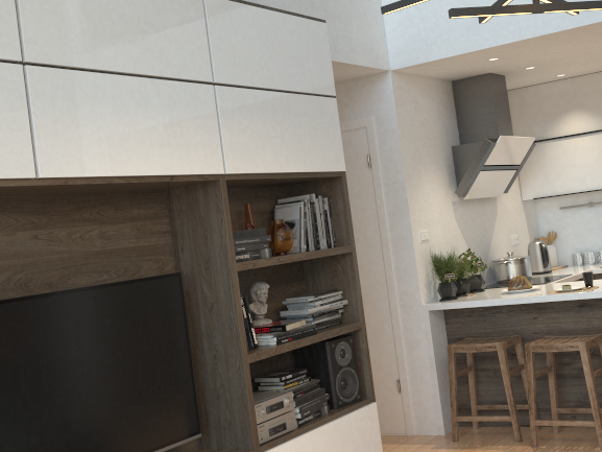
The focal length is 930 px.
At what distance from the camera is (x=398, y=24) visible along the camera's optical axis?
6.00 metres

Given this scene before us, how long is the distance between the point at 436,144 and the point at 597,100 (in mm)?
1720

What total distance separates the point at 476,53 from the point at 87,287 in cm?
329

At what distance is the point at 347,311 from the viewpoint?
15.7ft

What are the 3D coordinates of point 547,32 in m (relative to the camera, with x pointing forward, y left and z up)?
(5.45, -1.47, 1.15)

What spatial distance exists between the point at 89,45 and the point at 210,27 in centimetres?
73

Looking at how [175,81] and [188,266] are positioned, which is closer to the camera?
[175,81]

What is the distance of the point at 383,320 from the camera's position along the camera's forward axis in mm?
6193

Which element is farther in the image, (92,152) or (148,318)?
(148,318)

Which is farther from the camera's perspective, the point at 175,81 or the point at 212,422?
the point at 212,422

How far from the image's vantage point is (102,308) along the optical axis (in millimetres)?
3543

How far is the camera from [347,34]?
5639 millimetres

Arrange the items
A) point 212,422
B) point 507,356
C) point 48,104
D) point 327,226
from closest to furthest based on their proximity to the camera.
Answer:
1. point 48,104
2. point 212,422
3. point 327,226
4. point 507,356

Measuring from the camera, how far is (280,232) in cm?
441

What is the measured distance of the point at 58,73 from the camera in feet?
10.6

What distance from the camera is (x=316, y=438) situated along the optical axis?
4265mm

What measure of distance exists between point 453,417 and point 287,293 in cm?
166

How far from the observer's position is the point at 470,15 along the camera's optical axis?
2.79 metres

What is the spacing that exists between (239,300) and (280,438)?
0.65m

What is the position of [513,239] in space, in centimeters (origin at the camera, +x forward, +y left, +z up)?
(749, -173, -11)

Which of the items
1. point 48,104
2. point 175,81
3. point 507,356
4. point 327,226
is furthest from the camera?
point 507,356

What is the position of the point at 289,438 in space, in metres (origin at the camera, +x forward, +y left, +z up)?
(4.12, 0.05, -0.94)

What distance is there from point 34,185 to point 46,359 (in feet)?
2.08
